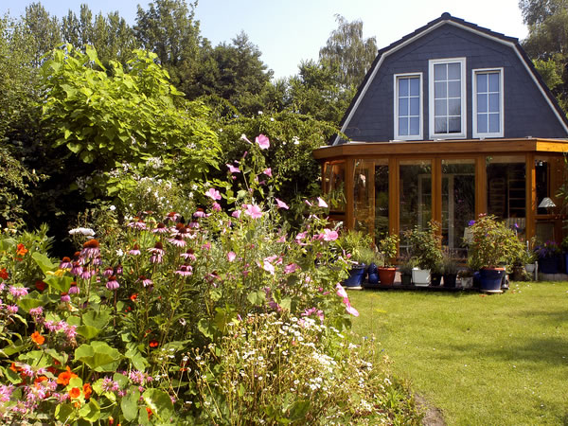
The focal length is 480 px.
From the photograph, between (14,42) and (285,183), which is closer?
(285,183)

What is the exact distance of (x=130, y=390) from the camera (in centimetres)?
210

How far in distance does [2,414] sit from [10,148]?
5013mm

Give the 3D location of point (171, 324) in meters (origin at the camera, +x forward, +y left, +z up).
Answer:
(2.58, 0.61, -0.60)

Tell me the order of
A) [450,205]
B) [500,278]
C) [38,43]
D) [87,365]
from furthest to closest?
1. [38,43]
2. [450,205]
3. [500,278]
4. [87,365]

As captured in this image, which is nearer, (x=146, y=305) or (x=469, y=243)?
(x=146, y=305)

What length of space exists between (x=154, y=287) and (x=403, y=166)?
8403 millimetres

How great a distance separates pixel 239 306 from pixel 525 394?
242 centimetres

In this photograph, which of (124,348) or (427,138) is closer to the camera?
(124,348)

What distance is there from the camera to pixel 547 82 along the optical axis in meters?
24.0

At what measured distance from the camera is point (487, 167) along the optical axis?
32.4 feet

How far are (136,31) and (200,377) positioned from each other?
3761cm

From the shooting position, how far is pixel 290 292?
3.17 m

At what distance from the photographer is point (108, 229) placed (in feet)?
15.3

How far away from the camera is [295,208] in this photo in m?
10.2

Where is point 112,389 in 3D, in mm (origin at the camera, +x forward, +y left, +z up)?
(2035, 735, -755)

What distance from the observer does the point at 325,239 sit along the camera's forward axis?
10.1ft

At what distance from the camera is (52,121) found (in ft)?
20.4

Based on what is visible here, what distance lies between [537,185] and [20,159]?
949 cm

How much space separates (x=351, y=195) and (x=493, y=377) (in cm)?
637

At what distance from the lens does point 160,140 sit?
710 cm

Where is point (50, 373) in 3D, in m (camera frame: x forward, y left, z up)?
(1.97, 0.97, -0.67)

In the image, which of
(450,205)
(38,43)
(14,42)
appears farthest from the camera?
(38,43)
